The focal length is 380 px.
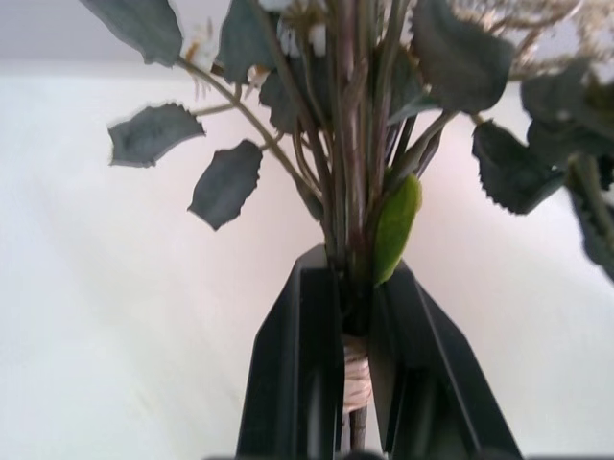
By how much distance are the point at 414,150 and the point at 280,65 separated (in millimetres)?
34

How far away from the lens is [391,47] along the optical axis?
0.240 feet

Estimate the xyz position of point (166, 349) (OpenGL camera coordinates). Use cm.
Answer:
(-7.3, -6.1, -19.5)

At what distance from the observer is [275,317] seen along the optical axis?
0.069 metres

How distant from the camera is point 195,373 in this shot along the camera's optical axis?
190 mm

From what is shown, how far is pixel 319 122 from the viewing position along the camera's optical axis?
80mm

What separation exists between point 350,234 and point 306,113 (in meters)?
0.027

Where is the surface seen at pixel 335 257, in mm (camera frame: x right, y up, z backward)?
(6, -5, -81)

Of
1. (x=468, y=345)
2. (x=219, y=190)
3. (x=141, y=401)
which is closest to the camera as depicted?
(x=468, y=345)

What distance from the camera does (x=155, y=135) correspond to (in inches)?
4.42

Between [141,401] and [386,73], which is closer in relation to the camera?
[386,73]

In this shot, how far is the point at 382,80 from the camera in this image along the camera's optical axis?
7.3 cm

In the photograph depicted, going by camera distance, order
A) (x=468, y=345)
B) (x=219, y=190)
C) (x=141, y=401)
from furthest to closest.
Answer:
(x=141, y=401)
(x=219, y=190)
(x=468, y=345)

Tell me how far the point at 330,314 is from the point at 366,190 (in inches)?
1.00

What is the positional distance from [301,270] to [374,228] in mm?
17

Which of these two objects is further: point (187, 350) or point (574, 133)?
point (187, 350)

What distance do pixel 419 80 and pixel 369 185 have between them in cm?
2.3

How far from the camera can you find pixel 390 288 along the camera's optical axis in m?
0.073

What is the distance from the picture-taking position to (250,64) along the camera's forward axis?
0.281 ft

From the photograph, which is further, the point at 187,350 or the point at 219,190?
the point at 187,350

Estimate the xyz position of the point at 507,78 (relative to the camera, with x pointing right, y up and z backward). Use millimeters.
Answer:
(39, 30, -73)

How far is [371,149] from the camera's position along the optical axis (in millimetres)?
74

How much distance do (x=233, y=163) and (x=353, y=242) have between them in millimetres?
44
